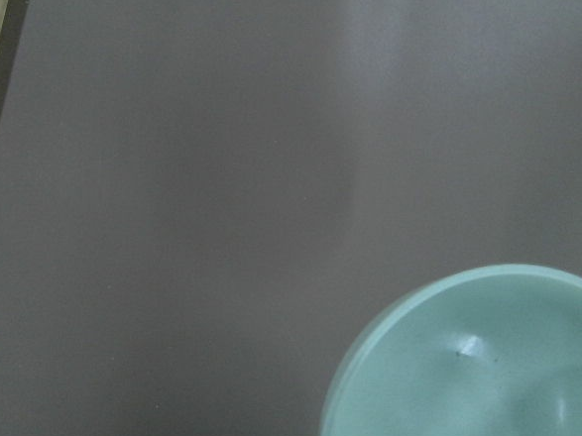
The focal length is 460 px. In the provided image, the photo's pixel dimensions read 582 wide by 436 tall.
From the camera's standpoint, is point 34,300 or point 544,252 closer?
point 34,300

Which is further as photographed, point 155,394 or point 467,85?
point 467,85

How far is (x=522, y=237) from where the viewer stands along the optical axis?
1.151ft

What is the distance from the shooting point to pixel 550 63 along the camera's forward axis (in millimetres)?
355

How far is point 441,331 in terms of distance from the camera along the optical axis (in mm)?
195

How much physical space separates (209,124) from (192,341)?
0.15 metres

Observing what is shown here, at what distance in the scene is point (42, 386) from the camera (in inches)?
12.24

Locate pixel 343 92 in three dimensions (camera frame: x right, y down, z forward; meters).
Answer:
(0.038, -0.091, 0.337)

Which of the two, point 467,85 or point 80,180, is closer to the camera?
point 80,180

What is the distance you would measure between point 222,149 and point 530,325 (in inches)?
8.70

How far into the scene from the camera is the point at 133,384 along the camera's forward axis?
318 mm

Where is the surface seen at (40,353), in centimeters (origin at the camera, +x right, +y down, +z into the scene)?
(-17.0, 9.2, 31.1)

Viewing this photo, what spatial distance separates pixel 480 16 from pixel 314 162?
169 millimetres

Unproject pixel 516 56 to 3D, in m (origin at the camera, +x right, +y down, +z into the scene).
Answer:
(0.171, -0.123, 0.352)

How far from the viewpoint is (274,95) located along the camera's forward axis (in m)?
0.33

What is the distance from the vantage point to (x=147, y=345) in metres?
0.32

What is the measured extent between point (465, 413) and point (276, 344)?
0.16 m

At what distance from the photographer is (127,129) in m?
0.32

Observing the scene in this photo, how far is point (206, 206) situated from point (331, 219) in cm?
9.0

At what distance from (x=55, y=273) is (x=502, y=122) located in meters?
0.34

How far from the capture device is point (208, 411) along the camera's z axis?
0.32 meters
